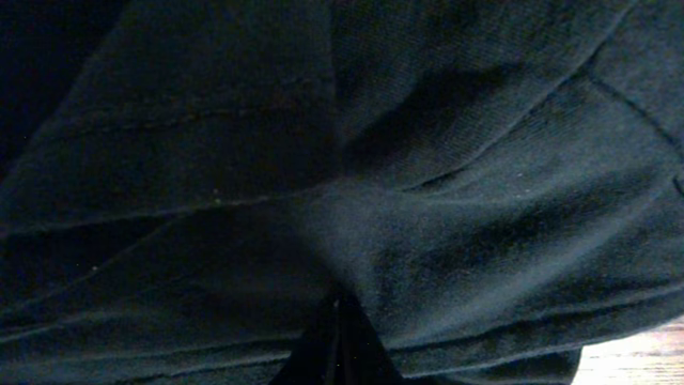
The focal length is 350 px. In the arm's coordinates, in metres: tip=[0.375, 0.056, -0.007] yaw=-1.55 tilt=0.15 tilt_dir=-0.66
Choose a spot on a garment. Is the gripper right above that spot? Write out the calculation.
Garment: at (412, 150)
Going straight down, the gripper lands at: (337, 312)
Error right in the picture ≈ 0.017 m
Error up in the picture ≈ 0.047 m
Picture right, in the arm's axes = (cos(yaw), sin(yaw)) = (cos(-1.55), sin(-1.55)) = (0.021, -1.000)
Picture up, in the arm's axes = (-sin(yaw), cos(yaw)) = (1.000, 0.021)
Move = error right × picture right + error up × picture up = 0.017 × (0.021, -1.000) + 0.047 × (1.000, 0.021) = (0.047, -0.016) m
New position = tip + move = (0.375, 0.056) + (0.047, -0.016) = (0.422, 0.040) m
Length of the move = √(0.047² + (-0.016)²) = 0.050 m
Lined up (within 0.02 m)? 0.050 ≥ 0.02, so no
